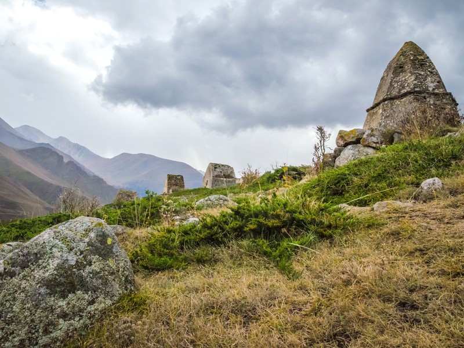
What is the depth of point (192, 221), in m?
4.479
